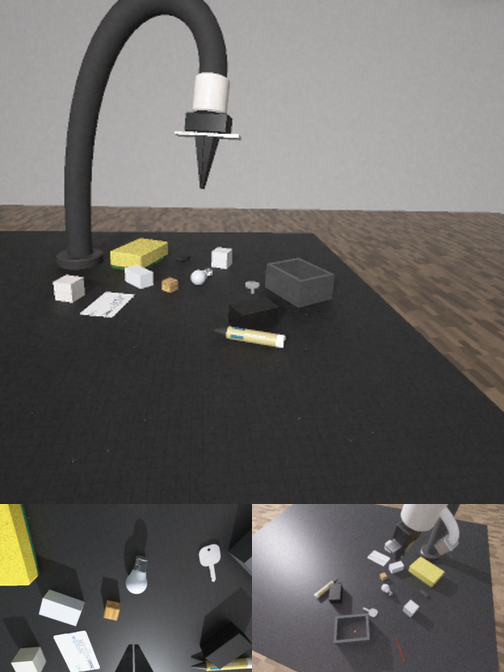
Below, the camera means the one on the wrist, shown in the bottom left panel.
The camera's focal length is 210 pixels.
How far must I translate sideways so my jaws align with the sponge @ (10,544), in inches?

About 5.2 in left.

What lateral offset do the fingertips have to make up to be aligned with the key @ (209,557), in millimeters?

Should be 103 mm right.

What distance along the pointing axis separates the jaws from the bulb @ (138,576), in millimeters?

Roughly 153 mm.

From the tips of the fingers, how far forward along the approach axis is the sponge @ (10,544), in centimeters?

13.1 cm or so.

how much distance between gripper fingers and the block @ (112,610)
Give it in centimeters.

Estimated at 17.4 cm.

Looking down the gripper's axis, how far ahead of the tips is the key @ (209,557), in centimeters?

I'd say 16.9 cm.

